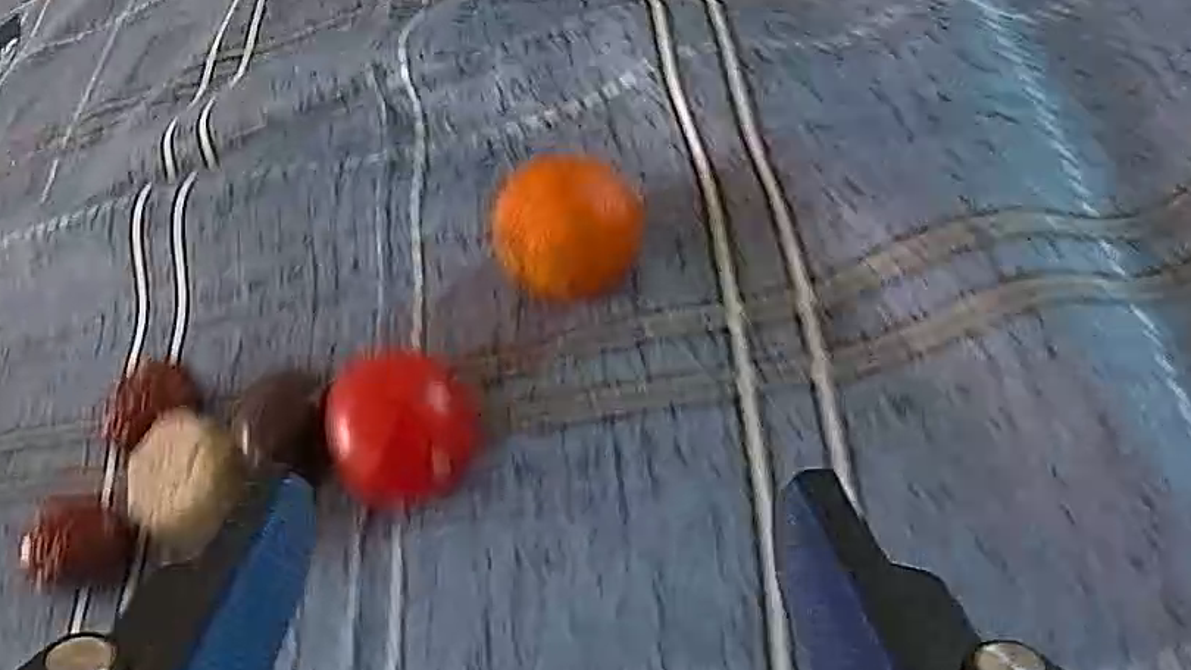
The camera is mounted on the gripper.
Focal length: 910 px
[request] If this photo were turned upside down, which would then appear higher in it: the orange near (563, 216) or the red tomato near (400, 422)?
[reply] the red tomato
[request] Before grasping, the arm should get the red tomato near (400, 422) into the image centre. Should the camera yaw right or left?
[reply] left
